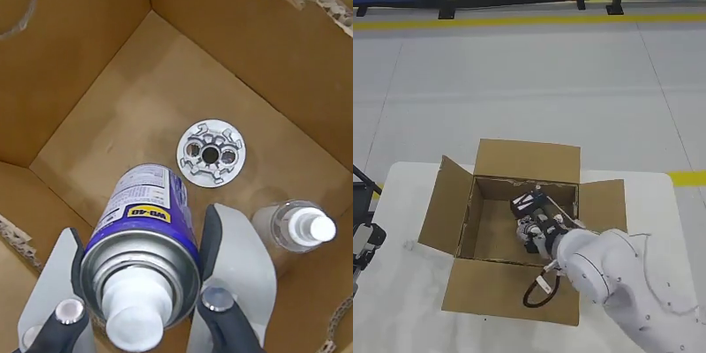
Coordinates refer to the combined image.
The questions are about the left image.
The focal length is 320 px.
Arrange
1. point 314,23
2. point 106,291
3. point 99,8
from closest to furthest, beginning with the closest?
point 106,291 → point 314,23 → point 99,8

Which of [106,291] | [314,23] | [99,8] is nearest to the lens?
[106,291]

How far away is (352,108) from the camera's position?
0.24 metres

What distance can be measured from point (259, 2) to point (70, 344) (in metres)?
0.23

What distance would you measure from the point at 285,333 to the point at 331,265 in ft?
0.23

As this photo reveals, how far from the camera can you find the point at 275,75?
11.20 inches

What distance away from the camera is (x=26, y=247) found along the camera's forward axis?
197 millimetres

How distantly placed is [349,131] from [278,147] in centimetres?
7.7

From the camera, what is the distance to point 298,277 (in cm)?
28.6

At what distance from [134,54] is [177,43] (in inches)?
1.87

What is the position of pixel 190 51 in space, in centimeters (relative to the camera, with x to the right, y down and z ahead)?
(1.0, -12.6, 34.8)

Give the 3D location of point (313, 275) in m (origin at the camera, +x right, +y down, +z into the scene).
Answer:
(0.112, 0.086, 0.266)

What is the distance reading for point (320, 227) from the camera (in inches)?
7.74

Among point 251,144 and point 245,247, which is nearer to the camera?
point 245,247

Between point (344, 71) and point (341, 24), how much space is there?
33mm

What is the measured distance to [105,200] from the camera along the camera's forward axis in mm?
340

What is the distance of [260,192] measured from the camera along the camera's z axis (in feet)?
1.09

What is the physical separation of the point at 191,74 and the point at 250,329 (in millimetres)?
303

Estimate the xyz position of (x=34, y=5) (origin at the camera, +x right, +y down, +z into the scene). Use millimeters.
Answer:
(-104, -121, 231)

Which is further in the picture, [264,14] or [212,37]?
[212,37]

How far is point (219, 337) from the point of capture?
7.6 centimetres

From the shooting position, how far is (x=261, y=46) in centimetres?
26.4

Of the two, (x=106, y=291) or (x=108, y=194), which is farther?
(x=108, y=194)
